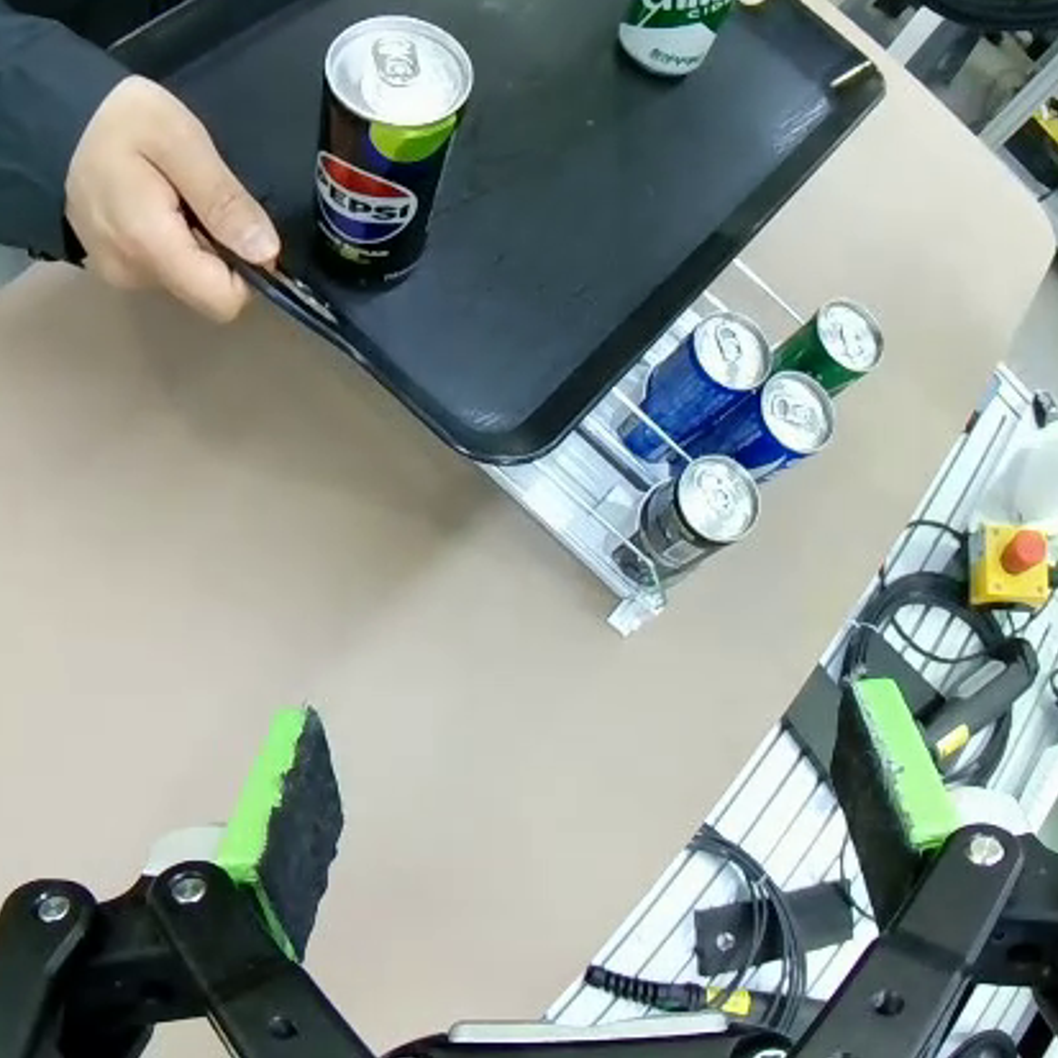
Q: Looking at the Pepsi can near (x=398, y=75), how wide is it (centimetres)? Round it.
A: Something like 5 centimetres.
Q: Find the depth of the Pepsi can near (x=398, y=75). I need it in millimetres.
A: That's 325 millimetres.
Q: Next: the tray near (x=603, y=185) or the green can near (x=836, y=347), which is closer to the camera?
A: The closer one is the tray.
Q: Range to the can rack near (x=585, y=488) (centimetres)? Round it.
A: It's about 63 centimetres away.
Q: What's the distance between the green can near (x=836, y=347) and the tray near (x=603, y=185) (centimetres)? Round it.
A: Around 19 centimetres.
